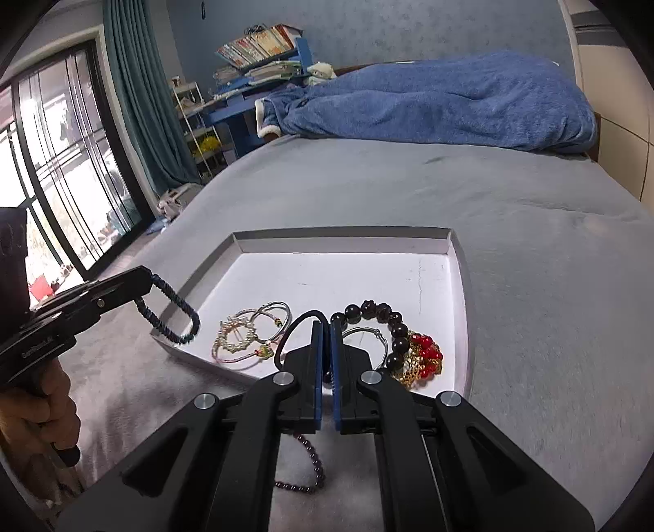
camera to the spot at (x=348, y=75) distance pls
Round it.
=> Approximately 0.99 m
Give me the depth of the spot at (x=355, y=453). Round it.
=> Approximately 0.14 m
Which is the closer of the two, the spot at (x=146, y=242) or the grey bedspread at (x=531, y=229)?
=> The grey bedspread at (x=531, y=229)
Estimate the distance from the camera to the spot at (x=206, y=232). Round it.
=> Approximately 0.46 m
How far is the grey bedspread at (x=531, y=229) located from the spot at (x=146, y=242)? Round it.
=> Approximately 2.10 m
Depth estimate for the spot at (x=146, y=217), please. Round it.
=> Approximately 1.74 m
How far do you reckon the spot at (x=146, y=217) is from the spot at (x=206, y=232)? Round it.
=> Approximately 1.86 m
What depth would a depth sensor at the camera report for the spot at (x=272, y=329)? Round it.
=> Approximately 0.24 m
